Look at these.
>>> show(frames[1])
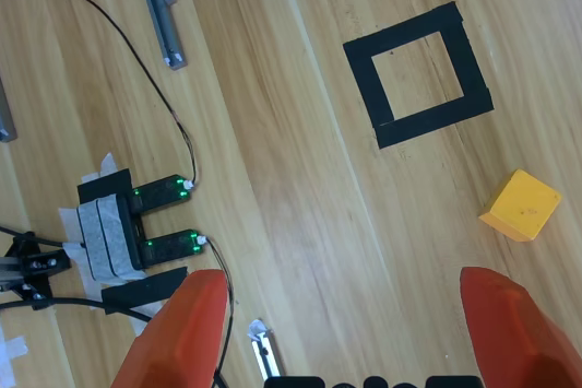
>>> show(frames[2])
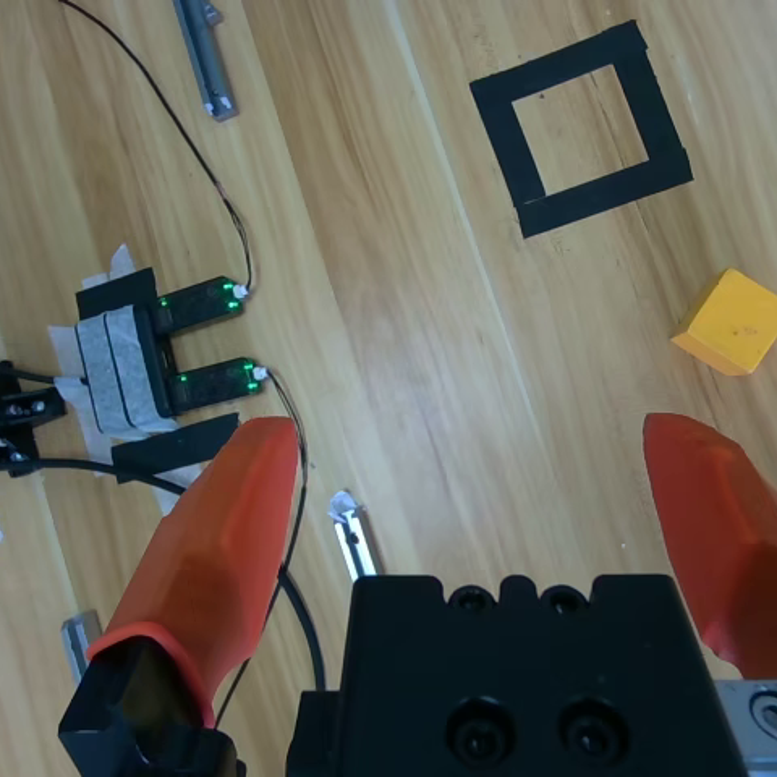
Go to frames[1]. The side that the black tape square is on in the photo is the right.
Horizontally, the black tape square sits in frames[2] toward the right.
